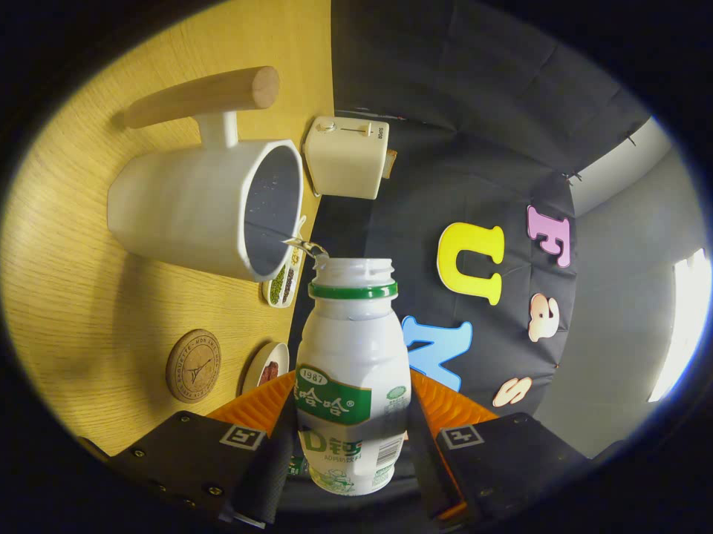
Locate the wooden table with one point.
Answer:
(90, 297)

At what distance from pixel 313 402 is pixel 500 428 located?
8.1 centimetres

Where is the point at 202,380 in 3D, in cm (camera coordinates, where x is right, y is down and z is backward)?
(-14.3, 11.9, -16.9)

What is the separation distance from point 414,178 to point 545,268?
63.7cm

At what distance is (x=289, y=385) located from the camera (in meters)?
0.115

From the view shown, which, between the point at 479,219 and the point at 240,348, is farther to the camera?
the point at 479,219

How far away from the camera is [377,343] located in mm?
94

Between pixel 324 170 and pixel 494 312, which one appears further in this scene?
pixel 494 312

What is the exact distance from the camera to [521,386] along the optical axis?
685mm

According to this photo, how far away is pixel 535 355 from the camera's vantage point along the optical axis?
2.289 ft

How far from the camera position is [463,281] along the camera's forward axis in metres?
0.728

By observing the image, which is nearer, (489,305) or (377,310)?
(377,310)

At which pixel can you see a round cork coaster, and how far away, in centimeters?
[193,366], 15.9 centimeters

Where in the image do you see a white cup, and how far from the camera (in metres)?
[201, 204], 0.069 metres

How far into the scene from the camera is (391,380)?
0.302 feet

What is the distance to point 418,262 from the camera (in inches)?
28.86

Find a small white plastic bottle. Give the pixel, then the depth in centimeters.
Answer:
(353,356), 9.0 centimeters

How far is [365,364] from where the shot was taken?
0.089 meters

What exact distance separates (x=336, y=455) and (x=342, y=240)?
0.681 meters

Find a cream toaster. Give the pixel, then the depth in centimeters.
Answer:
(347, 156), 41.7 centimeters

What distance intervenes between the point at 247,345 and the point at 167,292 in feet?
0.636

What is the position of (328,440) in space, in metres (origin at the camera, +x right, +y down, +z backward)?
(-0.013, 0.096, -0.088)
